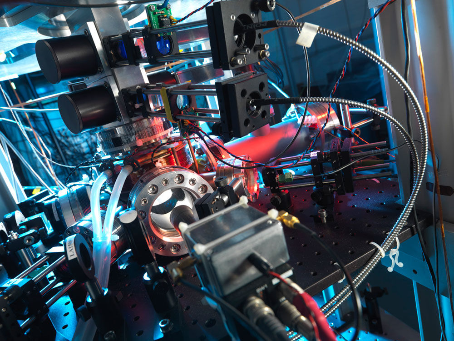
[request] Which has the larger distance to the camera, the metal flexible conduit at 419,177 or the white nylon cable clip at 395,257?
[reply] The white nylon cable clip is the more distant one.
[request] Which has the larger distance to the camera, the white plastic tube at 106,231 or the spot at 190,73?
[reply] The spot at 190,73 is the more distant one.
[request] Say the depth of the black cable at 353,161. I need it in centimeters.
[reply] That's 50.6 cm.
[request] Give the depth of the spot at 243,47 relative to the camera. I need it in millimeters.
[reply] Roughly 423 mm.
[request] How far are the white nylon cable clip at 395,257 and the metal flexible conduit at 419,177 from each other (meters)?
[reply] About 0.120 m, straight-line.
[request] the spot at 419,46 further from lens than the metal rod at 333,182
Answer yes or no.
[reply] No
